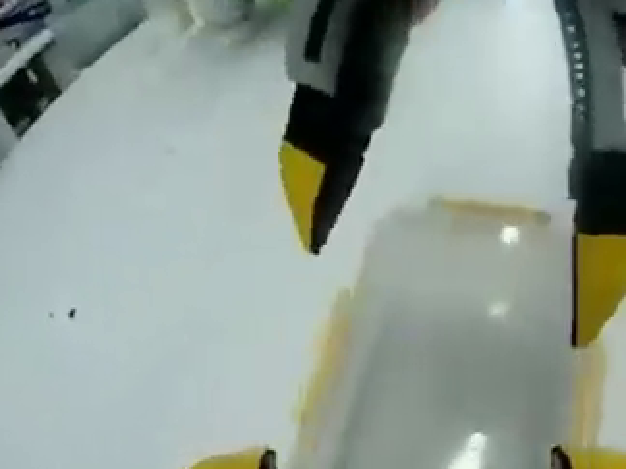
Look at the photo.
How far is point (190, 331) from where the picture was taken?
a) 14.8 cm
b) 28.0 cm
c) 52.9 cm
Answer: b
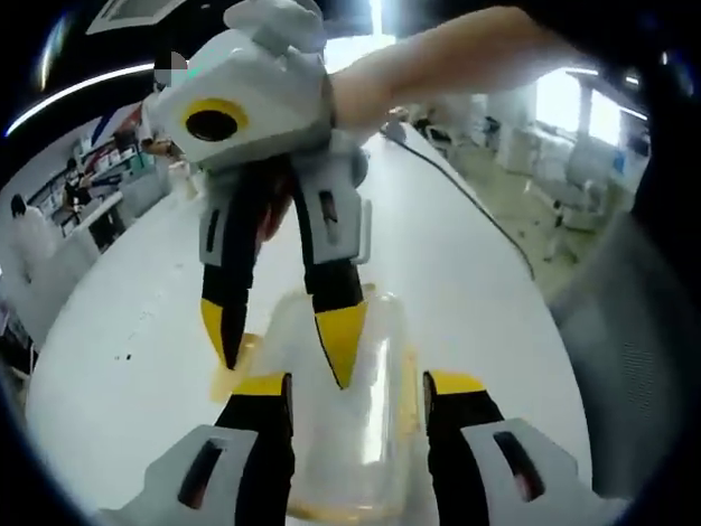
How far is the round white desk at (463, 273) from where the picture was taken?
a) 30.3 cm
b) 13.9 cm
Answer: a
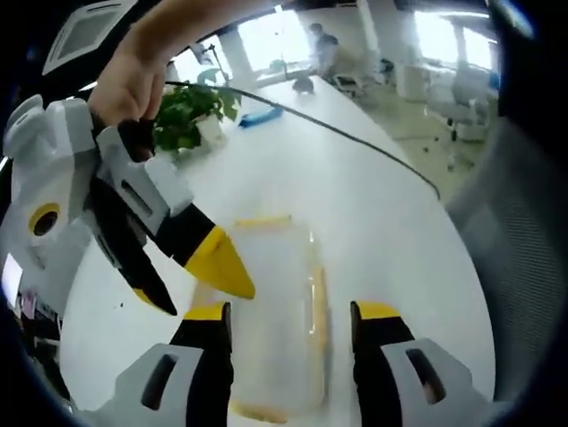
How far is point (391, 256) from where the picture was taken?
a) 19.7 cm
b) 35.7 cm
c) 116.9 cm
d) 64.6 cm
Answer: a
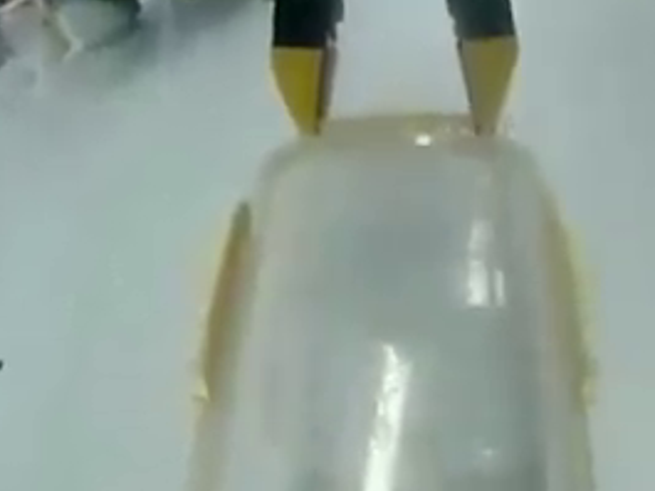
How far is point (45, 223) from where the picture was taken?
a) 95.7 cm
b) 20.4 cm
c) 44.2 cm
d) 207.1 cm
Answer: c
